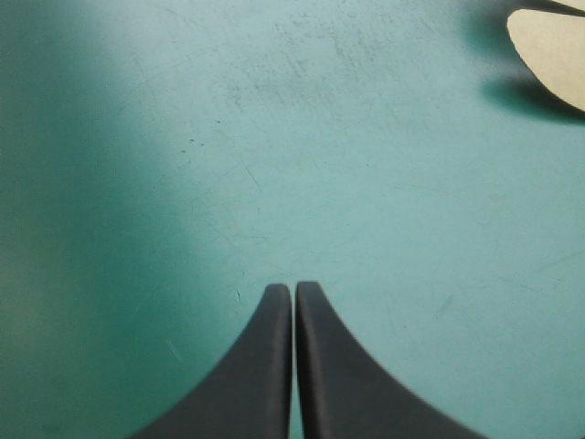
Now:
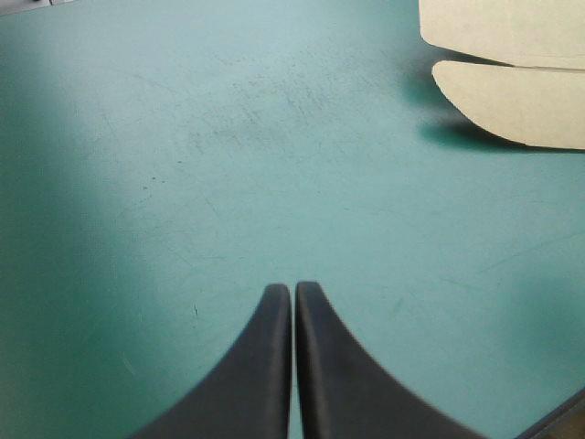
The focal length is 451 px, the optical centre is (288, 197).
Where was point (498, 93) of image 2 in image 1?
[581, 53]
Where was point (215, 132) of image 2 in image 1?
[255, 86]
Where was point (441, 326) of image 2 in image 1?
[491, 329]
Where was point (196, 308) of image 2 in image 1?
[238, 292]
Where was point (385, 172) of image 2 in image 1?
[442, 144]
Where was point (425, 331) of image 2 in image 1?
[475, 334]
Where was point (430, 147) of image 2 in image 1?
[495, 115]
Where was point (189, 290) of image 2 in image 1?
[231, 272]
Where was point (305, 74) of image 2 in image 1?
[357, 14]
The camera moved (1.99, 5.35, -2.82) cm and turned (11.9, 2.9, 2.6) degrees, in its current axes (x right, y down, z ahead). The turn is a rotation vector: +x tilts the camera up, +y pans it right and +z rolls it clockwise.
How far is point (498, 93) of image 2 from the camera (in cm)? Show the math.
Same point in image 1: (581, 53)
Lens distortion: small
Corrected for the turn = (581, 53) rotated by (-11.9, -2.9, -2.6) degrees = (533, 142)
Shift in y = 142 - 93 = 49 px
Pixels from centre = 142 - 197 = -55 px
Depth = (focal length · move down - pixels from centre · move ahead) / shift = (451 · 5.35 - (-55) · (-2.82)) / 49 = (2412.85 - 155.1) / 49 = 2257.75 / 49 = 46.1 cm
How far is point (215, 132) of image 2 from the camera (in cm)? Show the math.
Same point in image 1: (255, 86)
Lens distortion: small
Corrected for the turn = (255, 86) rotated by (-11.9, -2.9, -2.6) degrees = (230, 184)
Shift in y = 184 - 132 = 52 px
Pixels from centre = 184 - 197 = -13 px
Depth = (focal length · move down - pixels from centre · move ahead) / shift = (451 · 5.35 - (-13) · (-2.82)) / 52 = (2412.85 - 36.66) / 52 = 2376.19 / 52 = 45.7 cm
